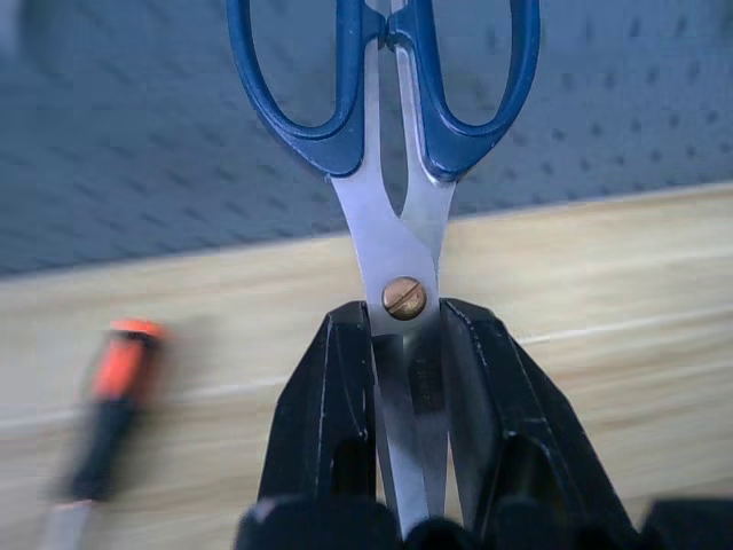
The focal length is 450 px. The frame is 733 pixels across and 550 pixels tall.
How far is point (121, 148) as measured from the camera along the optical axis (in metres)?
0.232

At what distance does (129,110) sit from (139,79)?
0.018 meters

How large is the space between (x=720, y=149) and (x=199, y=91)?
31.0 cm

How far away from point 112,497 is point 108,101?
184mm

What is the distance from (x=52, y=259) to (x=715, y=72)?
40.2 cm

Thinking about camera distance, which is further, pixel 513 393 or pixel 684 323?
pixel 684 323

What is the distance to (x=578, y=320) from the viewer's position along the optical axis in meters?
0.247

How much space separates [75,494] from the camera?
0.643 feet

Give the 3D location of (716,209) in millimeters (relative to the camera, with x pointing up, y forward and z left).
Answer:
(44, 291, -229)

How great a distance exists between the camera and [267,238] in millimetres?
286

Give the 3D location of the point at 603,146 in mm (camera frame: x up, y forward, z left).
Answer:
(78, 267, -141)

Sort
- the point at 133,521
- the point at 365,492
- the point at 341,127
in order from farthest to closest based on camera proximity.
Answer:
the point at 133,521, the point at 341,127, the point at 365,492

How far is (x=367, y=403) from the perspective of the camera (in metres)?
0.069

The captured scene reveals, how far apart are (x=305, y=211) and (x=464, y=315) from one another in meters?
0.203

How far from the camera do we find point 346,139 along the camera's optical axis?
0.093m

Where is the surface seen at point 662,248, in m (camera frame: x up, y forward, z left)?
(0.018, 0.273, -0.181)

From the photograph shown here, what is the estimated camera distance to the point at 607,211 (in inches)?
11.54

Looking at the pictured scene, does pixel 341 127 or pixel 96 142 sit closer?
pixel 341 127

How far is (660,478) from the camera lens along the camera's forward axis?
19.7 centimetres

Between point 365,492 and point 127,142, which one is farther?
point 127,142

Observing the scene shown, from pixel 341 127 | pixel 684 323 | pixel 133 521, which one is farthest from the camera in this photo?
pixel 684 323

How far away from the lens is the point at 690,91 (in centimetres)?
25.0

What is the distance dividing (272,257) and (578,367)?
0.188 metres
